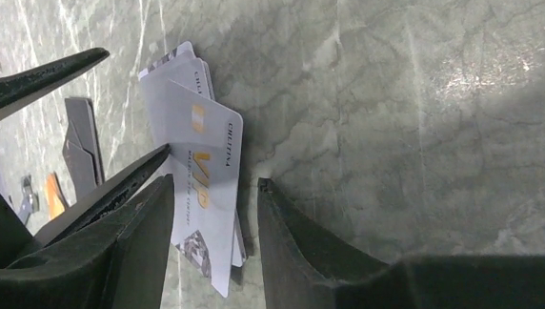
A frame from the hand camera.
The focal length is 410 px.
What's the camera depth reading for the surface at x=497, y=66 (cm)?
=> Approx. 9.0 centimetres.
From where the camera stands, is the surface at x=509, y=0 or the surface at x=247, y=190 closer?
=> The surface at x=509, y=0.
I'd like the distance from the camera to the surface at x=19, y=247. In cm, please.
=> Approx. 17.5 centimetres.
